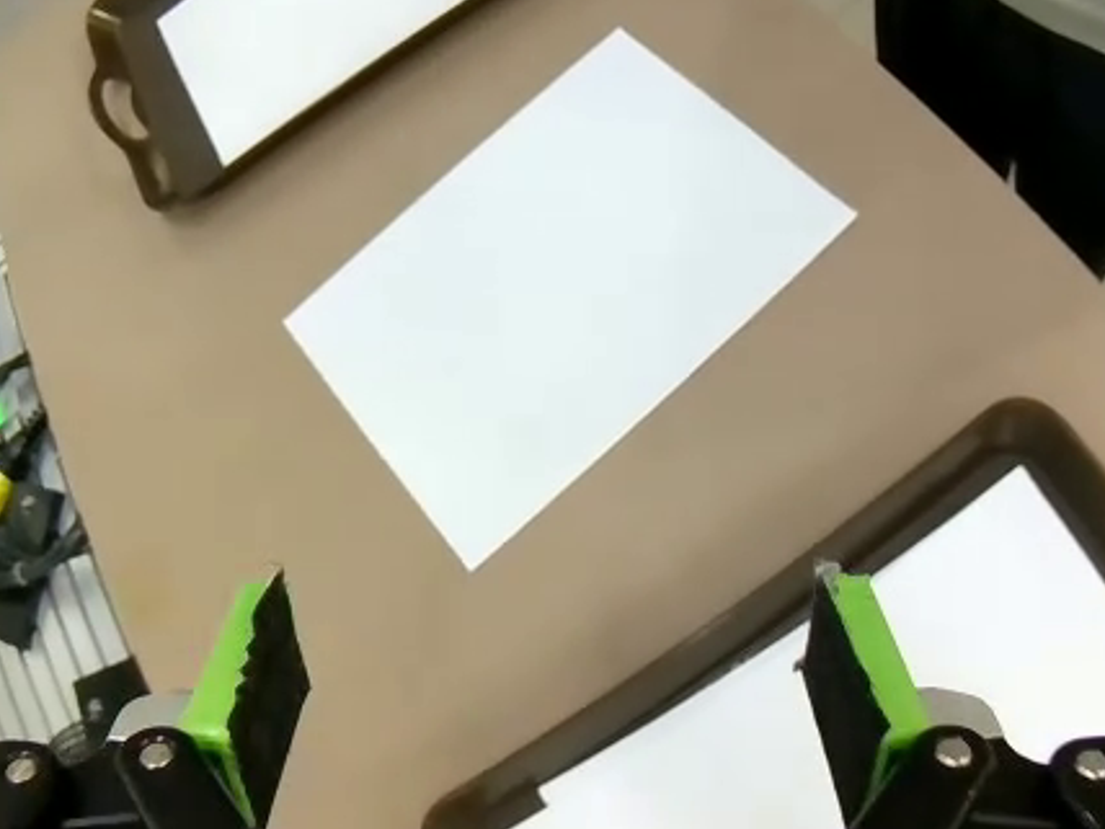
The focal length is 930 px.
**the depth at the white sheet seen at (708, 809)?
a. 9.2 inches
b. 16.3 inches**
b

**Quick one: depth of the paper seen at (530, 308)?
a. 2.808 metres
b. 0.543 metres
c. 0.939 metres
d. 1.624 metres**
b

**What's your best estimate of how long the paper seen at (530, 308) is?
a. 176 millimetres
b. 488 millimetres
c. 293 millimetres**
c

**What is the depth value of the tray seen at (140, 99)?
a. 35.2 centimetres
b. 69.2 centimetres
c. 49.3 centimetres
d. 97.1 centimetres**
b

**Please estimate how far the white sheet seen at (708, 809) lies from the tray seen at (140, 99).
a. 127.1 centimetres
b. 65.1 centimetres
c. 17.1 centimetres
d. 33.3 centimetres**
b

